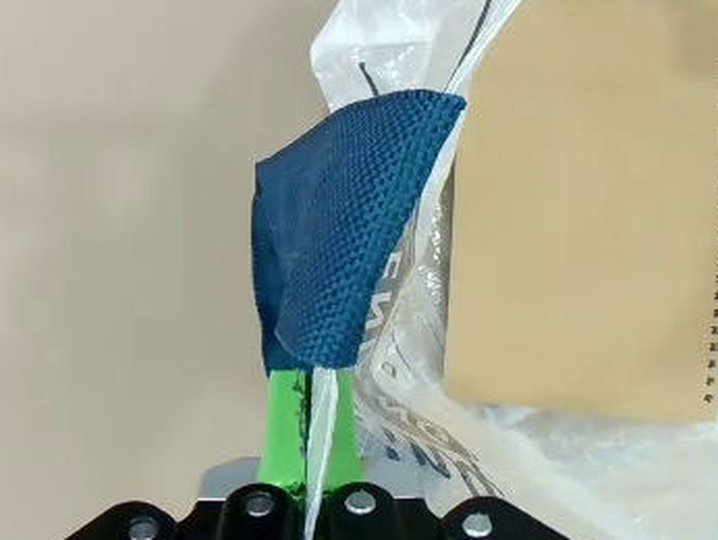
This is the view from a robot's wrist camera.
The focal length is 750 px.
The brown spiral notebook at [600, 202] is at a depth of 0.23 metres.
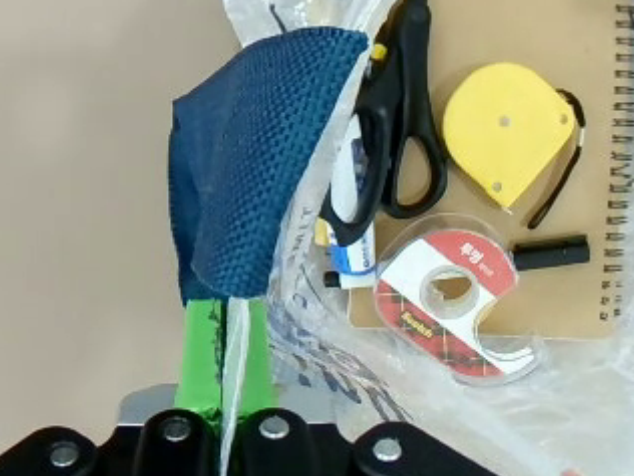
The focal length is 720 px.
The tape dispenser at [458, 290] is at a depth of 0.24 metres.
